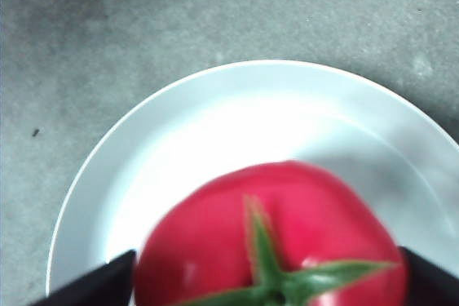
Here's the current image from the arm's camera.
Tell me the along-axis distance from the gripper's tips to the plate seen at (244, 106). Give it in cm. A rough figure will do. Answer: 6 cm
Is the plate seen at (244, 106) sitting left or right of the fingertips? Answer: left
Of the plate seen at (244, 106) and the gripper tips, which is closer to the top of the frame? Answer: the plate seen at (244, 106)
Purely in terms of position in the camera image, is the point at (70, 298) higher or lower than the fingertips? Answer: lower
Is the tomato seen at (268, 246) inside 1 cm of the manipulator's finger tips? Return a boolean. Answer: false
